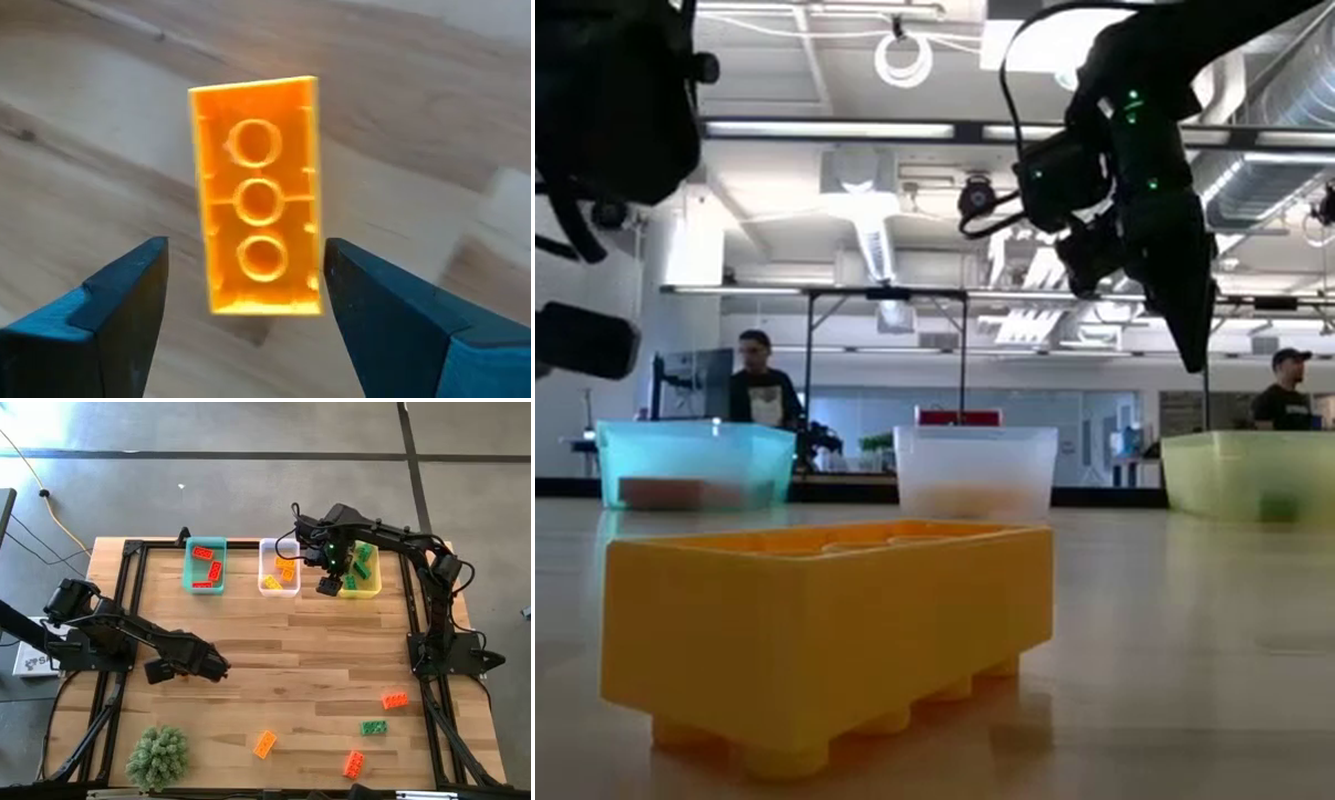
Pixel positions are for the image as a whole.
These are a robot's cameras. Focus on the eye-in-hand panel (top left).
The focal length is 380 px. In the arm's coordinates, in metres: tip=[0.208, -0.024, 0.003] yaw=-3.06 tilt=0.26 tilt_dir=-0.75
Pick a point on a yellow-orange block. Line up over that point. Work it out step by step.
Yellow-orange block: pixel (258, 198)
Going straight down, the gripper lands at: (253, 256)
Error right in the image ~ 0.001 m
Error up in the image ~ 0.018 m
Image right, in the arm's axes = (cos(yaw), sin(yaw)) = (cos(-3.06), sin(-3.06)) = (-0.997, -0.082)
Image up, in the arm's axes = (-sin(yaw), cos(yaw)) = (0.082, -0.997)
Move = error right * image right + error up * image up = 0.001 * (-0.997, -0.082) + 0.018 * (0.082, -0.997) = (0.000, -0.018) m
Target = tip + move = (0.208, -0.024) + (0.000, -0.018) = (0.208, -0.042) m
Length of the move = sqrt(0.000**2 + (-0.018)**2) = 0.018 m
Lined up already (within 0.02 m)? 0.018 < 0.02, so yes
